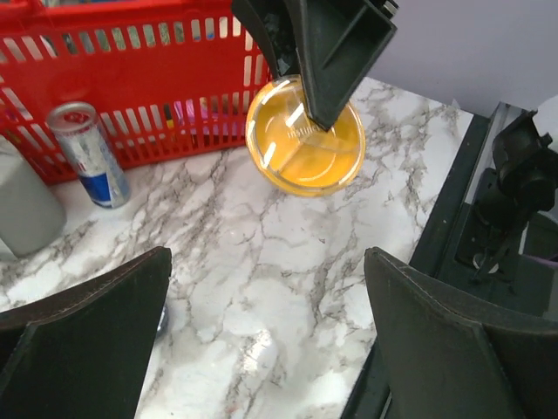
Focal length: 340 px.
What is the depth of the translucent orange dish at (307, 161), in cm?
19.9
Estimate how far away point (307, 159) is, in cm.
20.5
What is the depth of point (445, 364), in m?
0.077
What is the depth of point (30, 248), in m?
0.407
